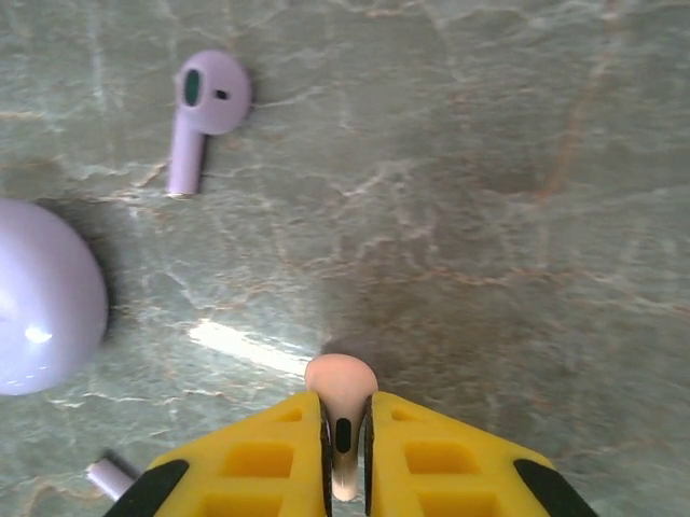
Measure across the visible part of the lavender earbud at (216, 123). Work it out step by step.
Actual size: about 1.5 cm
Edge pixels: (174, 120), (240, 125)
Apparent size = sqrt((240 - 174)^2 + (125 - 120)^2) = 66 px
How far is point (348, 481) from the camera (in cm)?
9.5
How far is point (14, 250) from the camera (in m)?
0.093
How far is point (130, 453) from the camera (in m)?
0.122
